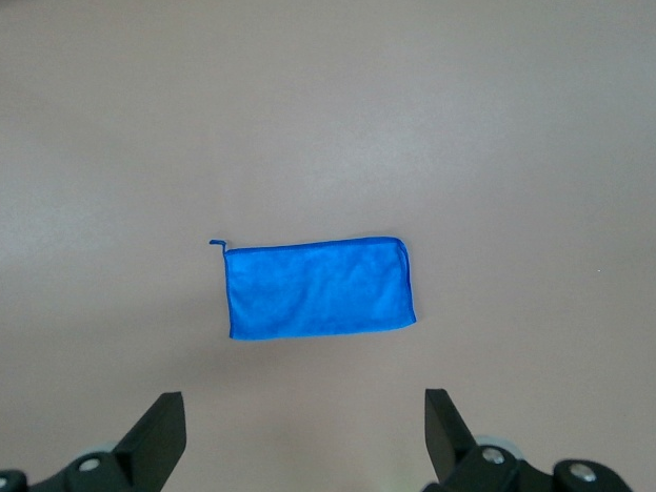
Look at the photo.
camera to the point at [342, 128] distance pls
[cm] Around 63 centimeters
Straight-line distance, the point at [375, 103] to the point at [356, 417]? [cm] Around 51 centimeters
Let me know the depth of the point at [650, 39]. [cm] Around 61 centimeters
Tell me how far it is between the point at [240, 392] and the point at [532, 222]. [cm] Around 55 centimeters
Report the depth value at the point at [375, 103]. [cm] Around 62 centimeters
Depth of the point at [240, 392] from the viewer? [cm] Around 67 centimeters
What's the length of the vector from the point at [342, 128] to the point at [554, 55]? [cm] Around 34 centimeters
